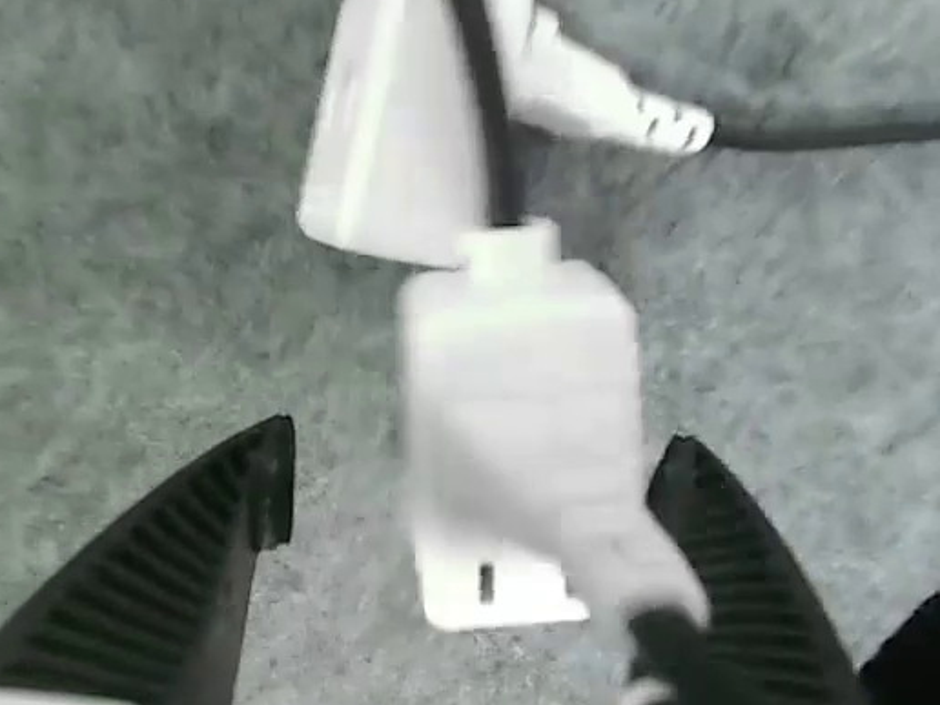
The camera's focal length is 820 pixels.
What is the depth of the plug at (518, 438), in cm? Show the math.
True size: about 3.2 cm
Endpoints: (408, 458), (639, 417)
Size in pixels = sqrt((639 - 408)^2 + (458 - 417)^2) = 235 px
Distance from the camera = focal length * true size / size in pixels = 820 * 3.2 / 235 = 11.2 cm
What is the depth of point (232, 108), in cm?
13.3
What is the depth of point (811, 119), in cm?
14.5
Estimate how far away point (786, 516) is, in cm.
15.6
